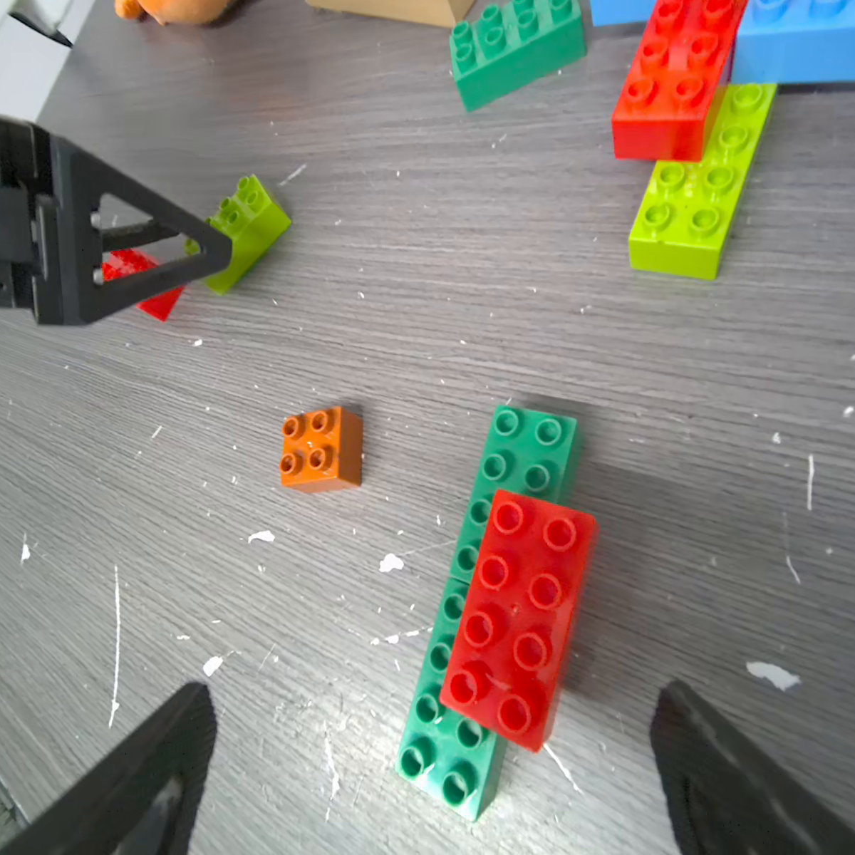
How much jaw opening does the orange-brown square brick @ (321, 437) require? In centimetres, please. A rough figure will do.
4
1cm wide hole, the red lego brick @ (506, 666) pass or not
nope
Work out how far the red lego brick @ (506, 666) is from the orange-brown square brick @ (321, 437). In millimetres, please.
123
